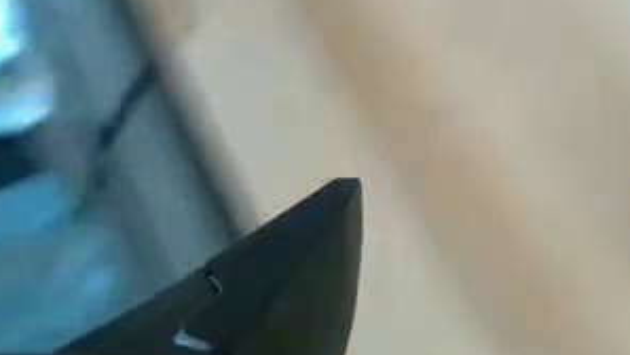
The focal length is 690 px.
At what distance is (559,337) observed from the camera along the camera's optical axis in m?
0.15

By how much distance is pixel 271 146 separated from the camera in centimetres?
22.3

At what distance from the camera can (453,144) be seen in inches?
6.56

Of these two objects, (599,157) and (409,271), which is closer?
(599,157)

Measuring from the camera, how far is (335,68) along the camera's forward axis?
194 mm

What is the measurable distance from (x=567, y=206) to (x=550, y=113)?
0.02 meters

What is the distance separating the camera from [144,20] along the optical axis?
267 mm

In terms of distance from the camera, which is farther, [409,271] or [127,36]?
[127,36]

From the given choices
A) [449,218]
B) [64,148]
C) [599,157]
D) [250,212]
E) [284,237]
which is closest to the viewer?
[284,237]

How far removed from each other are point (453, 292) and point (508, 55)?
6.3 cm

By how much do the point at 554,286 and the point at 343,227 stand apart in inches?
3.09

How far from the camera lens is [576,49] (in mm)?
136

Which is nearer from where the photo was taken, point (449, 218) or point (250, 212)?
point (449, 218)

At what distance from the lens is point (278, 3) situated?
207 mm

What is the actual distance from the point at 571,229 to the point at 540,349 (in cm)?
3.2

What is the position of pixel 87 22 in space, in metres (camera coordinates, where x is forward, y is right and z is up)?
(0.303, -0.092, 0.065)

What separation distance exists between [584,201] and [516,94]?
2.8cm

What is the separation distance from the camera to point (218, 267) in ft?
0.26

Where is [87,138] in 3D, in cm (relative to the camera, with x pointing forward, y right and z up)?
(32.3, -9.5, 1.8)

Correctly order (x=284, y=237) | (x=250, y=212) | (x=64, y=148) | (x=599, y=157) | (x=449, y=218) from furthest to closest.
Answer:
1. (x=64, y=148)
2. (x=250, y=212)
3. (x=449, y=218)
4. (x=599, y=157)
5. (x=284, y=237)

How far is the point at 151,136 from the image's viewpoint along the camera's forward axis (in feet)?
0.91

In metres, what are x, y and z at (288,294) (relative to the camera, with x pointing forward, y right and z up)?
(0.075, -0.002, -0.012)

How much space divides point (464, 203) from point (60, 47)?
8.90 inches
